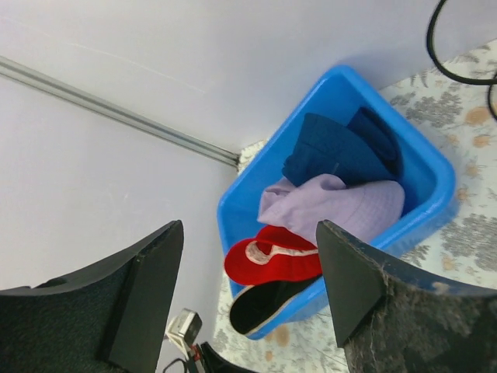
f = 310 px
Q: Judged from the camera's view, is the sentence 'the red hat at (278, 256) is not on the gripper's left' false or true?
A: True
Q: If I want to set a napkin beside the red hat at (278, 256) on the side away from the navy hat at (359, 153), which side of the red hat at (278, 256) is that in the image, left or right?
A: Left
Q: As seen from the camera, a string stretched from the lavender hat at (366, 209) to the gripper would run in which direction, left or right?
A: Left
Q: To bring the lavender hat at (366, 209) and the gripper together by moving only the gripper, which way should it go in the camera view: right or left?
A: Right
